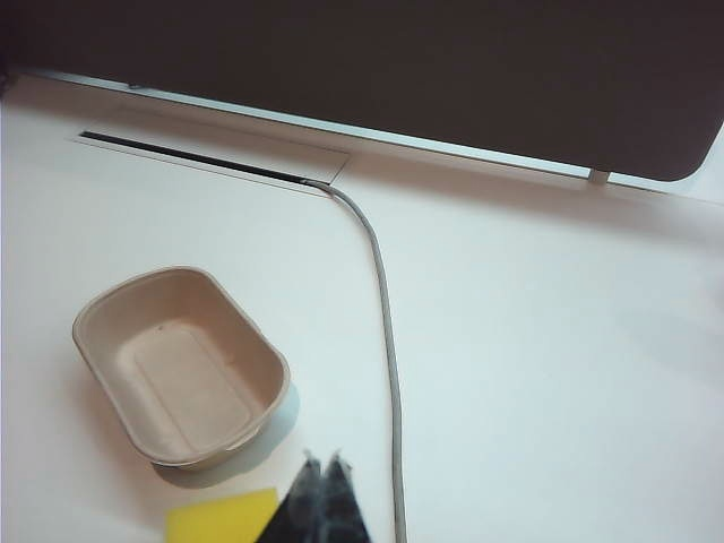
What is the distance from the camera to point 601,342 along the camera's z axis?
17.83 inches

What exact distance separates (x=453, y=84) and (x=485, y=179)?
4.76 inches

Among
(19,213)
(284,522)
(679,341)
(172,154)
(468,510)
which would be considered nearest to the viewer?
(284,522)

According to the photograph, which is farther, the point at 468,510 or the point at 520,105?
the point at 520,105

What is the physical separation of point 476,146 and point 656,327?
0.302m

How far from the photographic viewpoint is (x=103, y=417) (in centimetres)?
39.7

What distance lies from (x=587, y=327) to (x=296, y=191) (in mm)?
354

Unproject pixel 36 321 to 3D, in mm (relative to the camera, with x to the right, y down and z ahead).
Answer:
(-301, 47, 468)

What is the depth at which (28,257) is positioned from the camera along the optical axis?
53.2cm

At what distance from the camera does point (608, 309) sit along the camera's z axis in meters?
0.480

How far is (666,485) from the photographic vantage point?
359mm

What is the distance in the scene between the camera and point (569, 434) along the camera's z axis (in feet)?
1.271

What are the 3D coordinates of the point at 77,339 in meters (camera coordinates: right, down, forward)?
(-0.218, 0.053, 0.388)

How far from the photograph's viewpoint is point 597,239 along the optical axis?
0.555 m

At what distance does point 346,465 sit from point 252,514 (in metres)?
0.070

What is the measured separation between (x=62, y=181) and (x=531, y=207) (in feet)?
1.855

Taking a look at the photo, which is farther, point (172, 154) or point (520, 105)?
point (172, 154)

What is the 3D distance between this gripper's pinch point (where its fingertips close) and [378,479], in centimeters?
28.9

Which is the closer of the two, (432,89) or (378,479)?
(378,479)

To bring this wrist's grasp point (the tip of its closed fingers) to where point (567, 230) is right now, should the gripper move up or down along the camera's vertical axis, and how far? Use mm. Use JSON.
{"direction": "up", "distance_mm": 81}

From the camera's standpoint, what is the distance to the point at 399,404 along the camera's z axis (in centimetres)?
40.2

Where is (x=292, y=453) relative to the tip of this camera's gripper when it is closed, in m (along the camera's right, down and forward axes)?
(-0.047, 0.097, 0.281)

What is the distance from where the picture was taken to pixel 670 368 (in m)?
0.433

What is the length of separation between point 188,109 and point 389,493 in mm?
644

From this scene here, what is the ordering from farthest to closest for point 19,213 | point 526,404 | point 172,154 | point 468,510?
point 172,154 → point 19,213 → point 526,404 → point 468,510

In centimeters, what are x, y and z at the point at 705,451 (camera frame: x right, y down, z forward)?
(24.7, 13.4, 37.8)

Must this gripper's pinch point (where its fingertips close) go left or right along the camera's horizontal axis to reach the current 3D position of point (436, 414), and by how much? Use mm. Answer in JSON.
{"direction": "right", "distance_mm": 61}
